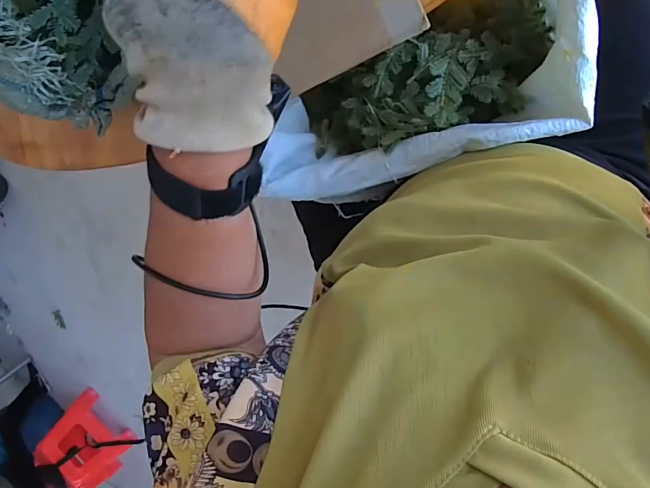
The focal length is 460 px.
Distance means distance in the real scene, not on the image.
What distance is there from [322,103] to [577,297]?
0.433 m

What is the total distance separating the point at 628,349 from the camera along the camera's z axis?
18.9cm

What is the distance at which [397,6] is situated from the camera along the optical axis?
0.268 m

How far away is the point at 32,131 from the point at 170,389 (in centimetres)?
39.7

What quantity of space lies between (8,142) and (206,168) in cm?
47.3

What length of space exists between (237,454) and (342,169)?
332 mm

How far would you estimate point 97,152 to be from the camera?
1.477 feet

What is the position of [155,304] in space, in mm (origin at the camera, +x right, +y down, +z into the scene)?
(-122, 45, 314)

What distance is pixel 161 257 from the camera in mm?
289

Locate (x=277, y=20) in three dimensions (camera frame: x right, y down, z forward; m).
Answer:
(-0.023, -0.102, 0.193)

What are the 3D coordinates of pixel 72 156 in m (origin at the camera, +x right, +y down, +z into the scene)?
(-0.291, -0.094, 0.462)

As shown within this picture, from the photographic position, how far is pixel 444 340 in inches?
9.41

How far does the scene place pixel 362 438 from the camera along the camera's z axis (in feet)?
0.690

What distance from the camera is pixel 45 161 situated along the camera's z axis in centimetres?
47.7

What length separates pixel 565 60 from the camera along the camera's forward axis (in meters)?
0.358

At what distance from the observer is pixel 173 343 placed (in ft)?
1.067

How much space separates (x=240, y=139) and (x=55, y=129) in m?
0.376
